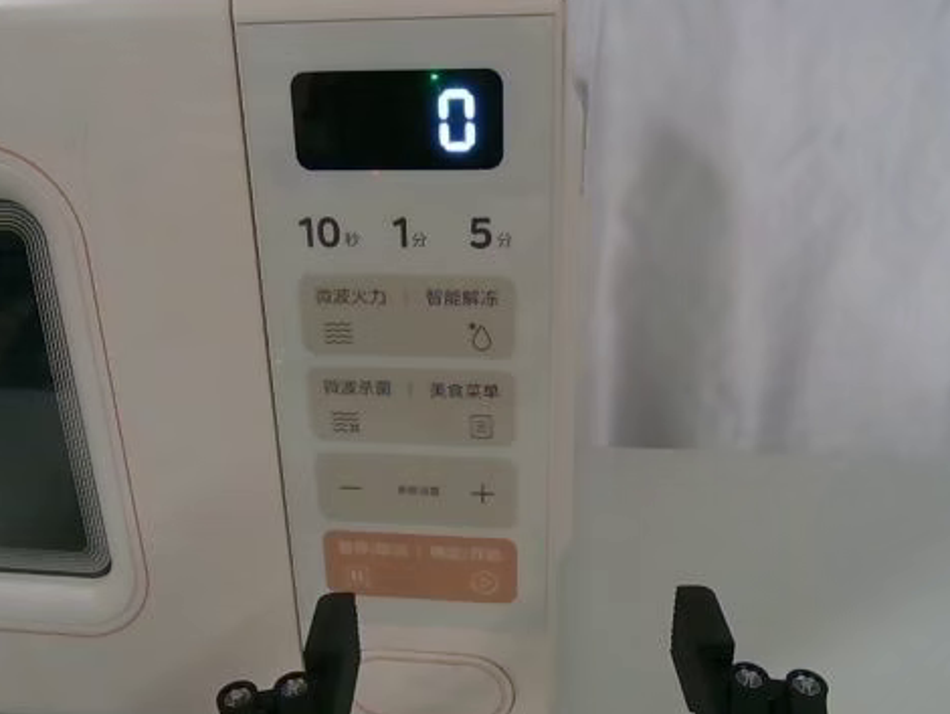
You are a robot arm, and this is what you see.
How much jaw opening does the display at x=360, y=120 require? roughly 0.023 m
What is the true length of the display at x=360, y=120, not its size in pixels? roughly 0.052 m
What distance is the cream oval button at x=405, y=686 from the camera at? roughly 0.258 m
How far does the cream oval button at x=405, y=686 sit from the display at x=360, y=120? roughly 0.177 m
